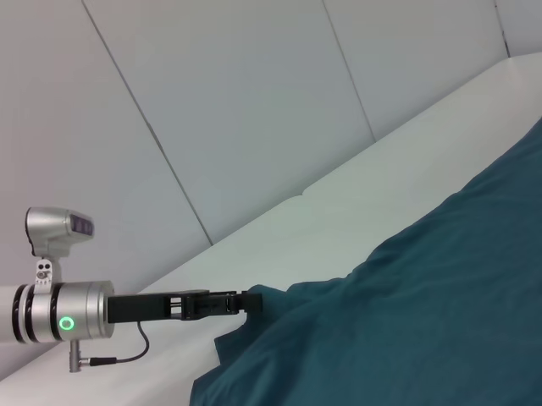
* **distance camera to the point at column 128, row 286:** 33 in
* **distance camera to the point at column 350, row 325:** 19 in
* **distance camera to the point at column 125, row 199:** 32 in
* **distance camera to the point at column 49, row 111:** 29 in
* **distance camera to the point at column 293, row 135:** 37 in
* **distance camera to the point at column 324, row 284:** 23 in
